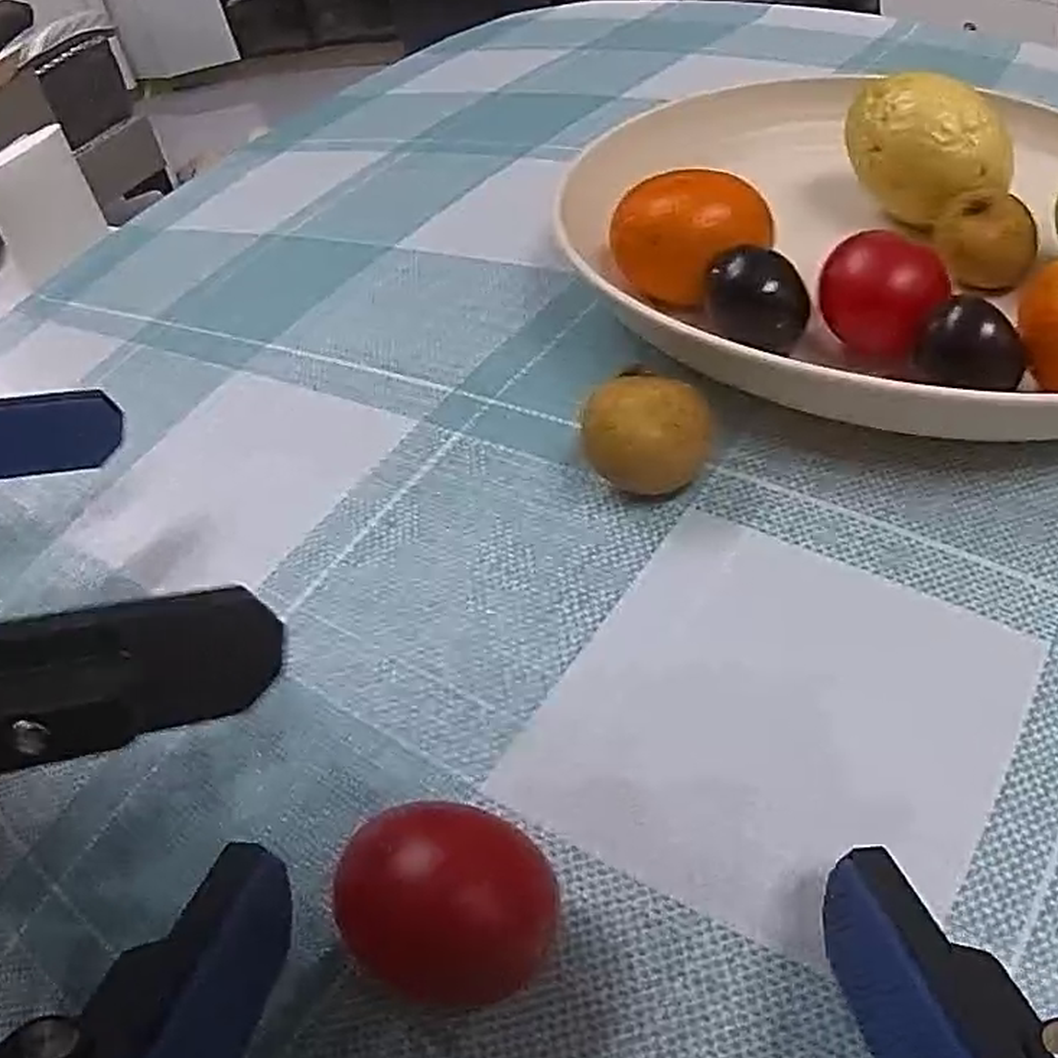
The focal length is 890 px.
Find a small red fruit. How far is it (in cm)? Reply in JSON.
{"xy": [445, 904], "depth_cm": 11.9}
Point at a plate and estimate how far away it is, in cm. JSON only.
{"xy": [657, 149], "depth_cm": 27.8}
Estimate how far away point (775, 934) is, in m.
0.137
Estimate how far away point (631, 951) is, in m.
0.140
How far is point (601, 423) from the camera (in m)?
0.187
